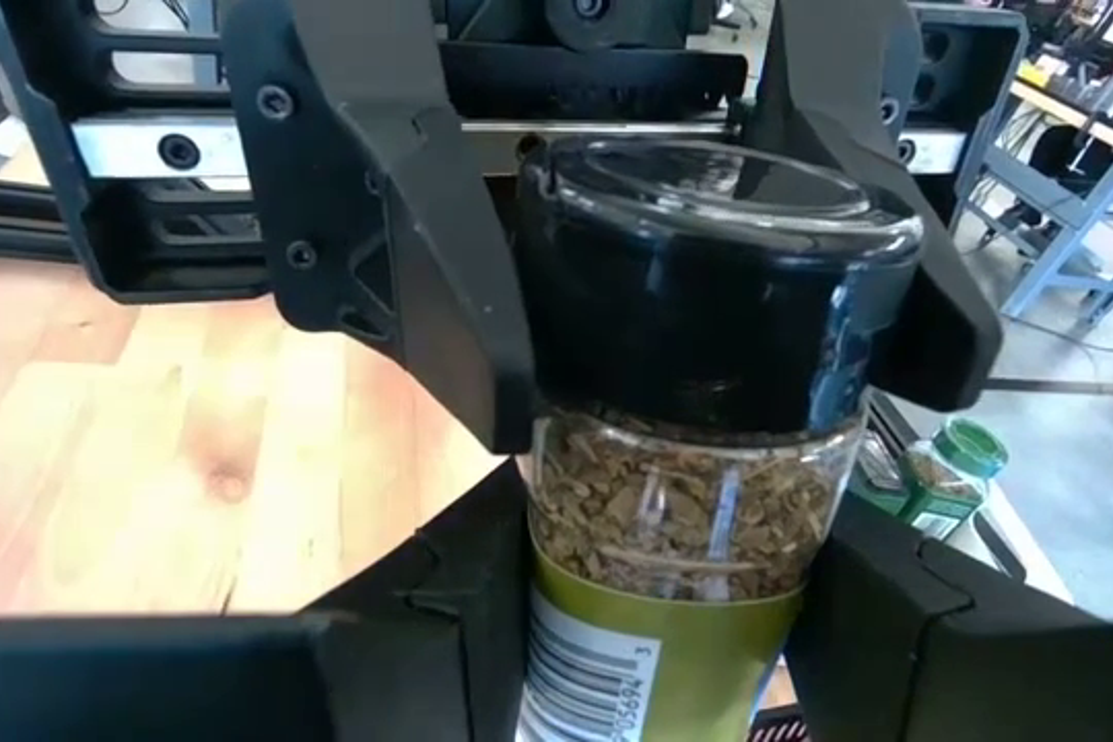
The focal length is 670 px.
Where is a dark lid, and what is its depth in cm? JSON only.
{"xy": [714, 260], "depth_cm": 5.7}
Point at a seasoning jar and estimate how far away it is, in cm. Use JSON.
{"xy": [953, 462], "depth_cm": 42.2}
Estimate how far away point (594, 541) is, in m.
0.072
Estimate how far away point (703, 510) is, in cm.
6.8
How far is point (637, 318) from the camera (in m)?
0.061
